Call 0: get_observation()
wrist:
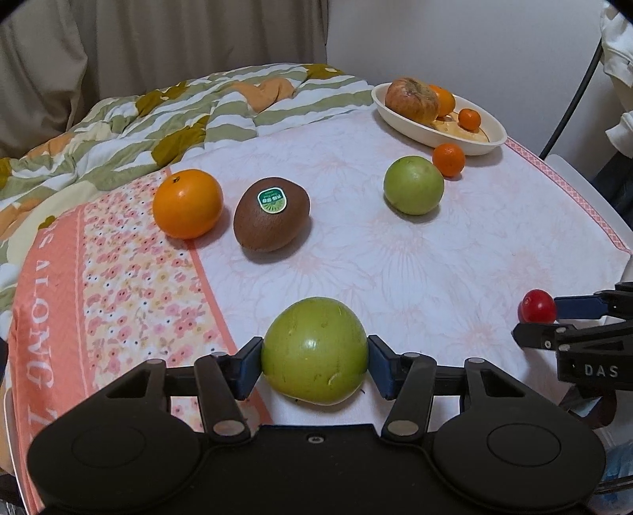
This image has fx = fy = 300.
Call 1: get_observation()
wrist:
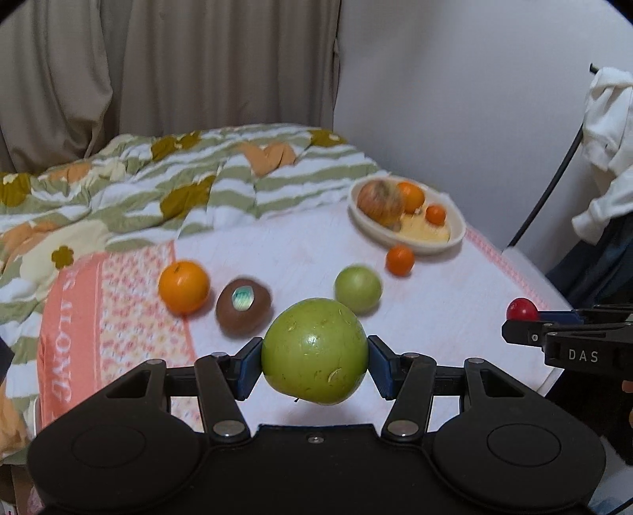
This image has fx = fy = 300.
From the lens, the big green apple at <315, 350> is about 12.1 cm away.
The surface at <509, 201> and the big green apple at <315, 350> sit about 92.1 cm from each other.
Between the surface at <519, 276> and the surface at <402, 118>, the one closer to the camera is the surface at <519, 276>.
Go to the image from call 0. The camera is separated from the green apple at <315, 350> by 12.3 cm.
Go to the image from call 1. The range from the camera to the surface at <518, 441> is 4.7 cm.
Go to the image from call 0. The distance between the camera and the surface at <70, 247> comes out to 21.1 cm.
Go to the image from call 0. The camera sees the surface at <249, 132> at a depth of 63.1 cm.
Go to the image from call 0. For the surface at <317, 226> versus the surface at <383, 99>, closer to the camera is the surface at <317, 226>.
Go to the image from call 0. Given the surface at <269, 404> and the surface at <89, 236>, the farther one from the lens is the surface at <89, 236>.
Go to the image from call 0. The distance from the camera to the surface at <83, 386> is 14.6 cm.
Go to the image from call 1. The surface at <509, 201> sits 76.2 cm from the camera.
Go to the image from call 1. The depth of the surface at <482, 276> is 40.1 cm.
